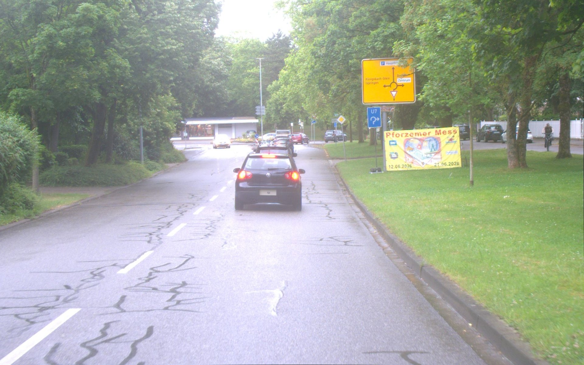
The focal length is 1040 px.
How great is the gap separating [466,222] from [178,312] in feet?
32.5

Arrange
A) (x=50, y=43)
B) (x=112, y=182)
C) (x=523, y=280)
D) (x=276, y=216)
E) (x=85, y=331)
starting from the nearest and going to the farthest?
(x=85, y=331), (x=523, y=280), (x=276, y=216), (x=50, y=43), (x=112, y=182)

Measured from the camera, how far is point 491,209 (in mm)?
21871

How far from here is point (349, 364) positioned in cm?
767

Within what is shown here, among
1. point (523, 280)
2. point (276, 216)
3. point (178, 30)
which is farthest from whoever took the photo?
point (178, 30)

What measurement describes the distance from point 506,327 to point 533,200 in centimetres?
1638

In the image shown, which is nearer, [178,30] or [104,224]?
[104,224]

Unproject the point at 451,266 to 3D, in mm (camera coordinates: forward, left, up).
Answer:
(12477, -1933, -1049)

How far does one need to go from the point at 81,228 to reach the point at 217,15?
22.5m

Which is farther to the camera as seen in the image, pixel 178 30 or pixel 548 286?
pixel 178 30

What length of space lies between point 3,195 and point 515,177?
1699cm

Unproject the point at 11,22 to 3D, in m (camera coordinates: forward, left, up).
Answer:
(35.28, 9.44, 5.24)

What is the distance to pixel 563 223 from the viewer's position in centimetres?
1750

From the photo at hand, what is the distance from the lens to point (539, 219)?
731 inches

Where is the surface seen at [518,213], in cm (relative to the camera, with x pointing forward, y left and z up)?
(2088, -457, -69)

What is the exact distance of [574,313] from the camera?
29.1 feet

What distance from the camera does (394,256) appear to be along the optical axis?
50.8ft

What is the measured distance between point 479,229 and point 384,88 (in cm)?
2997

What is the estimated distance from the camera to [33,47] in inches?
1307

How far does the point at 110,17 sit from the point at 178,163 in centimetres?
3360

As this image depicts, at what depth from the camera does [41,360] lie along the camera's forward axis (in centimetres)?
771

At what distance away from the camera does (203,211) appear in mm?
25356

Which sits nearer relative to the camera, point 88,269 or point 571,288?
point 571,288
